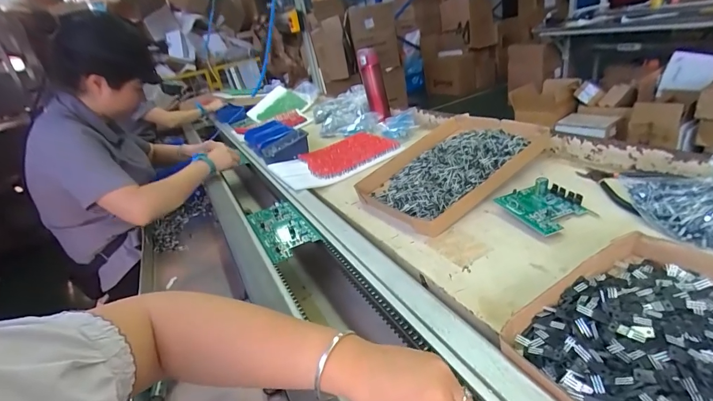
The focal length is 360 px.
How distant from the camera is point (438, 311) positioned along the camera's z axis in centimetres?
41.9

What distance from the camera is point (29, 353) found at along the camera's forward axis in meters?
0.225

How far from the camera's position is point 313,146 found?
3.832 ft

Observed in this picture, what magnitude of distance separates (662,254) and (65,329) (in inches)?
22.45

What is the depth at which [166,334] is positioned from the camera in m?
0.312

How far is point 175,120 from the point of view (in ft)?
6.476

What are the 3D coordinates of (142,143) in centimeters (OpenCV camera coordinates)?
(-77.3, -20.5, 130.0)

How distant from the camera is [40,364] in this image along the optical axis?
0.219 m

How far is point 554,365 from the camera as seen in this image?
32.5 centimetres

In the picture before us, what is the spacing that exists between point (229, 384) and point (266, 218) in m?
0.479

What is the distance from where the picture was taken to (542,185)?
57.2 centimetres

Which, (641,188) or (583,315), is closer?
(583,315)

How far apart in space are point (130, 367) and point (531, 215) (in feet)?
1.667

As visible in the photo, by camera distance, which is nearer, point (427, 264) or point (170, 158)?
point (427, 264)

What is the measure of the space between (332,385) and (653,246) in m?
0.390

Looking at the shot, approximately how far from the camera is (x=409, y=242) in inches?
23.01

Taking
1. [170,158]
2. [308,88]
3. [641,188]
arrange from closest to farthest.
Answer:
1. [641,188]
2. [170,158]
3. [308,88]

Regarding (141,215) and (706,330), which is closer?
(706,330)

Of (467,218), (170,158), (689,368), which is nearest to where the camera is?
(689,368)

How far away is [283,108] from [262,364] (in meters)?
1.733

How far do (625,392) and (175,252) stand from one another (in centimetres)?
83.7

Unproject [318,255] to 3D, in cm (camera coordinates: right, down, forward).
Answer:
(-7.6, 11.0, 72.3)

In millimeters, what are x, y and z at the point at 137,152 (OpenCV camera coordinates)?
(-714, -156, 1175)
